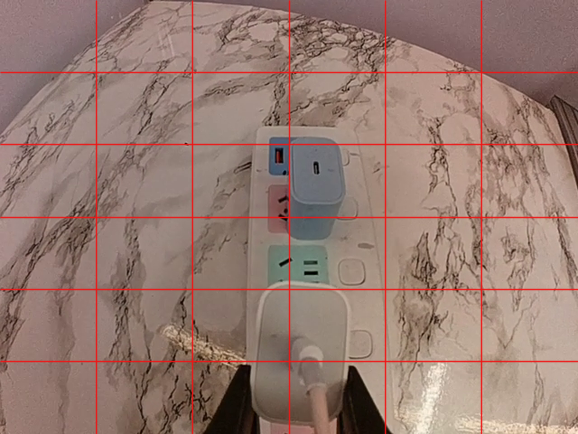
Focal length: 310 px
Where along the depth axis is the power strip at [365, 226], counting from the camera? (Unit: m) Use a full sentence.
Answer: The power strip at [365, 226] lies at roughly 0.186 m from the camera.
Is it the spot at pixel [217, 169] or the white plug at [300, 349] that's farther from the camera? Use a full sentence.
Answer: Measured from the camera, the farther of the spot at pixel [217, 169] and the white plug at [300, 349] is the spot at pixel [217, 169].
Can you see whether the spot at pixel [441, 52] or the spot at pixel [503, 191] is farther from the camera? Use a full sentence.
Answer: Of the spot at pixel [441, 52] and the spot at pixel [503, 191], the one with the larger depth is the spot at pixel [441, 52].
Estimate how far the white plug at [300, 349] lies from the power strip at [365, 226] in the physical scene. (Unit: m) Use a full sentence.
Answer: The real-world distance between the power strip at [365, 226] and the white plug at [300, 349] is approximately 0.121 m.
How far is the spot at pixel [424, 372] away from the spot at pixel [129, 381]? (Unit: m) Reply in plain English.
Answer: Straight-line distance, the spot at pixel [424, 372] to the spot at pixel [129, 381]: 0.193 m.
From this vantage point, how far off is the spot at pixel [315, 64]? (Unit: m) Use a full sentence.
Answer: The distance from the camera to the spot at pixel [315, 64] is 0.310 m.
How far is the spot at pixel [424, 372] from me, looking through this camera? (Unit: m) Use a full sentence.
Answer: Relative to the camera, the spot at pixel [424, 372] sits at a depth of 0.173 m.
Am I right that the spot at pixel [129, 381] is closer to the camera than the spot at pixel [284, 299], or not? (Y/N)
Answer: N.
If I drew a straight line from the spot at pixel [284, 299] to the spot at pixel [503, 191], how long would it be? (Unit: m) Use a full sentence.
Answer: Taking depth into account, the spot at pixel [284, 299] and the spot at pixel [503, 191] are 0.265 m apart.
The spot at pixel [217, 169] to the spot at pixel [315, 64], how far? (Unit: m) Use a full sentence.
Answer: Measured point to point, the spot at pixel [217, 169] and the spot at pixel [315, 64] are 0.176 m apart.
